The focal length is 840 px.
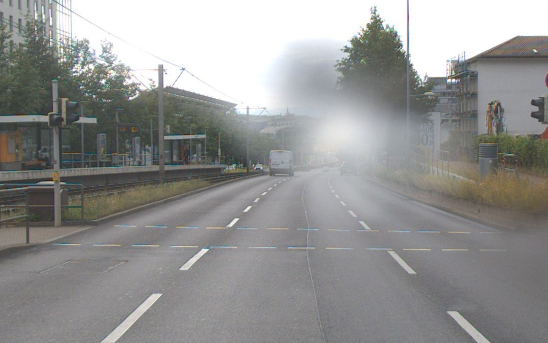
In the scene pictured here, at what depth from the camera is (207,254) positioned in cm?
1374

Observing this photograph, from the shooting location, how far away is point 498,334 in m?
7.53

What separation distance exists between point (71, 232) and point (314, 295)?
357 inches

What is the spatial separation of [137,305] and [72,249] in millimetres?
6060

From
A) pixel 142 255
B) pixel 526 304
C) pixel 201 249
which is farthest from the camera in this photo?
pixel 201 249

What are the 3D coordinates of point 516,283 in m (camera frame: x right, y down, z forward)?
(3.15, 1.38, 10.81)

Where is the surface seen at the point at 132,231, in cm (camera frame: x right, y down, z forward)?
(-297, 121, 1790)

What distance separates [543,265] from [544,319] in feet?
14.7

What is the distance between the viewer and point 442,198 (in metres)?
31.5

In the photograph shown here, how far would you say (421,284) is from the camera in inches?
415

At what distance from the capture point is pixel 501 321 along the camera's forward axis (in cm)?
816

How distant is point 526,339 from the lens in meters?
7.40

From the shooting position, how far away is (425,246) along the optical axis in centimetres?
1551

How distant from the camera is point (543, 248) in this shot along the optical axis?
15001 millimetres

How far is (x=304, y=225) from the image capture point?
20.0m

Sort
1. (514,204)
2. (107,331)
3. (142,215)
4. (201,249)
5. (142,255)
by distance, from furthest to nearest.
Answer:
(142,215), (514,204), (201,249), (142,255), (107,331)

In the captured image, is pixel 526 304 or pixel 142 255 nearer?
pixel 526 304

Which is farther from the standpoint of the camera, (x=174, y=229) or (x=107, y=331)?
(x=174, y=229)

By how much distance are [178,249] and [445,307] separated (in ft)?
22.1

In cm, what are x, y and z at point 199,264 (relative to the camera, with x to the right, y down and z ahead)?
(-112, 133, 1273)

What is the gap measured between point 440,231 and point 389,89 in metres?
51.0

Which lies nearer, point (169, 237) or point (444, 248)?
point (444, 248)

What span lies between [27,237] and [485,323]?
11.0 m
